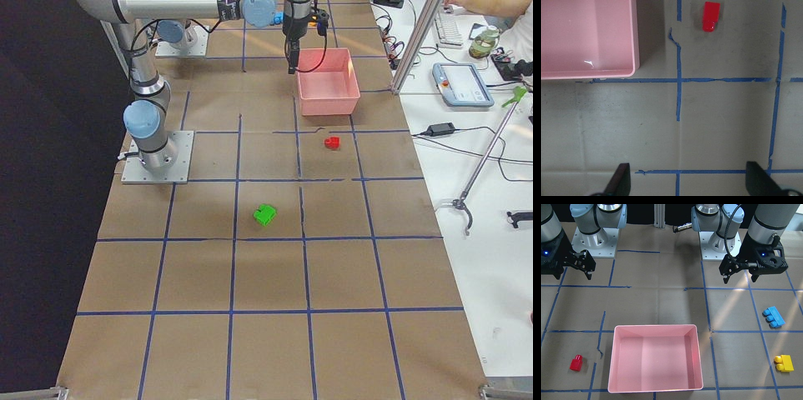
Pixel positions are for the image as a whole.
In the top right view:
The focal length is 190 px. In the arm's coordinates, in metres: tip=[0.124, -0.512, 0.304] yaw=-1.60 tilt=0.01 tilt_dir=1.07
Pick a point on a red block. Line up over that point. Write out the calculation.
Red block: at (710, 15)
Where the gripper would land: (678, 107)
Offset right in the image ≈ 0.070 m
Offset up in the image ≈ 0.202 m
Image right, in the arm's axes = (cos(yaw), sin(yaw)) = (cos(-1.60), sin(-1.60)) = (-0.029, -1.000)
Image up, in the arm's axes = (-sin(yaw), cos(yaw)) = (1.000, -0.029)
Move = offset right × image right + offset up × image up = 0.070 × (-0.029, -1.000) + 0.202 × (1.000, -0.029) = (0.200, -0.076) m
Goal = tip + move = (0.124, -0.512) + (0.200, -0.076) = (0.324, -0.588) m
Length of the move = √(0.200² + (-0.076)²) = 0.214 m
Lined up before the move (within 0.02 m)? 0.214 ≥ 0.02, so no
